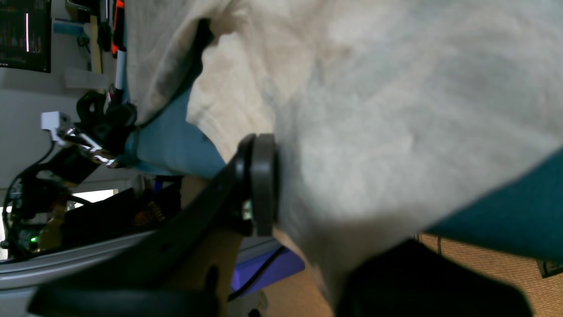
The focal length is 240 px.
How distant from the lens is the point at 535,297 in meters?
0.585

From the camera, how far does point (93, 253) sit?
236mm

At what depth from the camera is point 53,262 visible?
22.3 centimetres

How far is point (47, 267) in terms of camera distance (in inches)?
8.62

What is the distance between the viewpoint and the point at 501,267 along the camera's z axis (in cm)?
63.1

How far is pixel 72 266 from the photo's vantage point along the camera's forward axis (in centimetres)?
22.4

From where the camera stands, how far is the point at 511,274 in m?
0.616

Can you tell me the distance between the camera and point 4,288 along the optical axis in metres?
0.209

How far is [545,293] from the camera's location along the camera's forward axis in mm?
571
